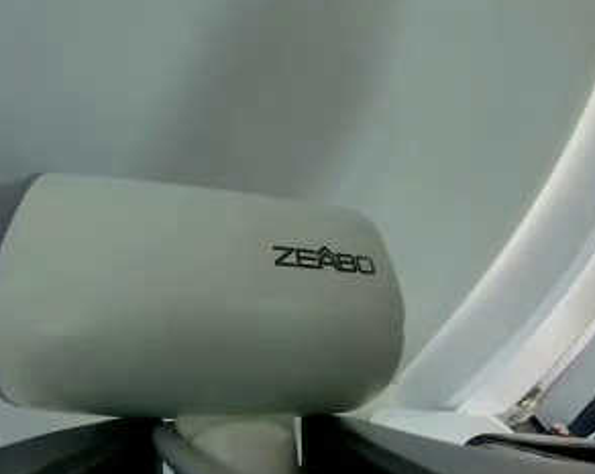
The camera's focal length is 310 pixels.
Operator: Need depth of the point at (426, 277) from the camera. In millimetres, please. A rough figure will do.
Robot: 698 millimetres
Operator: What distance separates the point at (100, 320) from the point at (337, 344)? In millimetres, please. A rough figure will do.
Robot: 50 millimetres
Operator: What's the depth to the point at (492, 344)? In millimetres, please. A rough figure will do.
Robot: 820 millimetres
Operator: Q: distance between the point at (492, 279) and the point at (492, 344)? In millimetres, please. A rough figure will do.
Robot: 185 millimetres
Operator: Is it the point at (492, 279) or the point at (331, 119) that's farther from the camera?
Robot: The point at (492, 279)
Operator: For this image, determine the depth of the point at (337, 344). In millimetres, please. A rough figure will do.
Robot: 67 millimetres
